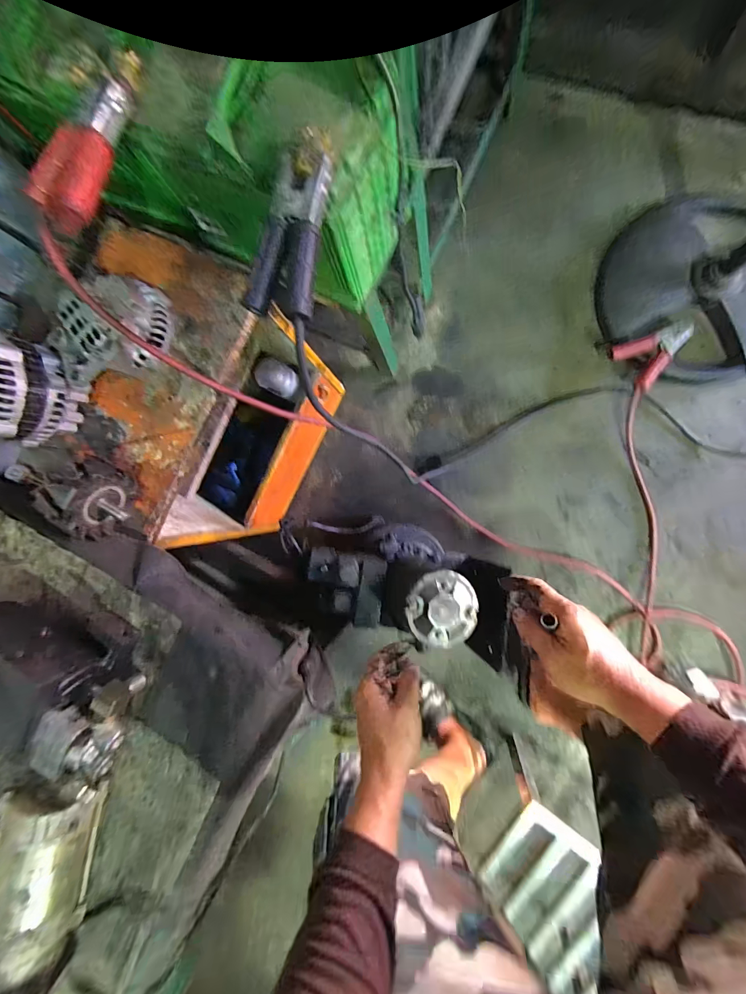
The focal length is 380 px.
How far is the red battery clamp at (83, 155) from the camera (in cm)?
40.9
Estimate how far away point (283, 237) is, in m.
0.367
